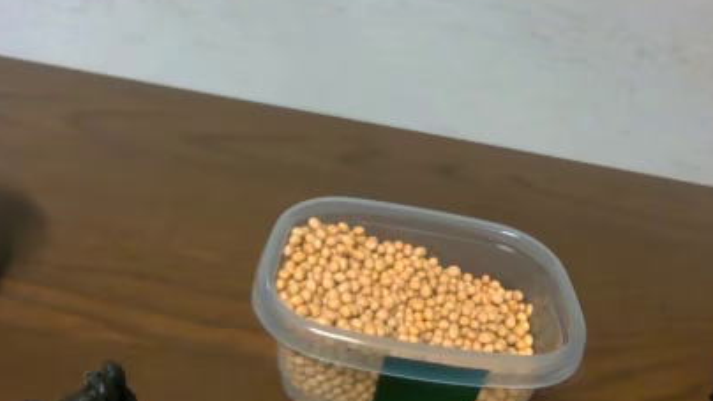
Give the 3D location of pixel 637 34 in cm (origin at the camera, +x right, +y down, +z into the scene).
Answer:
(29.0, -17.1, 56.7)

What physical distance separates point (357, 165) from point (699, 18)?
383 millimetres

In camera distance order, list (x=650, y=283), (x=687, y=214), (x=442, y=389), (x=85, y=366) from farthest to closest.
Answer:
(x=687, y=214), (x=650, y=283), (x=85, y=366), (x=442, y=389)

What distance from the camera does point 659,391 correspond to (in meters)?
0.333

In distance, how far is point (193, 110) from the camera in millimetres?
571

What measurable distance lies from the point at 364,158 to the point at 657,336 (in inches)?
11.50

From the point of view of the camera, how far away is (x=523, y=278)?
0.320 metres

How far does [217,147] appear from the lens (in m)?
0.515

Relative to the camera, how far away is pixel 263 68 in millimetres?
597

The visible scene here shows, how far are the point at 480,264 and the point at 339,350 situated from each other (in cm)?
12.6

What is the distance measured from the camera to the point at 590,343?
1.192 feet

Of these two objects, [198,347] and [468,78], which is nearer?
[198,347]

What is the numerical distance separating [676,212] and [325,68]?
391mm

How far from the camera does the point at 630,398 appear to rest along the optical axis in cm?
32.6

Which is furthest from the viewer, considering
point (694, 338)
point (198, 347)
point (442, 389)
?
point (694, 338)

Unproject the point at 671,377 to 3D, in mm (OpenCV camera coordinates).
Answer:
(203, 114, 346)

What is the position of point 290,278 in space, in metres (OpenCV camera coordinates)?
(-0.030, 0.037, 0.272)

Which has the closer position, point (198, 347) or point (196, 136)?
point (198, 347)

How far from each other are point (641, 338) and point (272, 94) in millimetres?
420

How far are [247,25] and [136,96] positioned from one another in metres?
0.127

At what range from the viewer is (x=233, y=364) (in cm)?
30.7

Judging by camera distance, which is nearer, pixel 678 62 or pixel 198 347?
pixel 198 347

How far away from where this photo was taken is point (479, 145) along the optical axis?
61.3cm
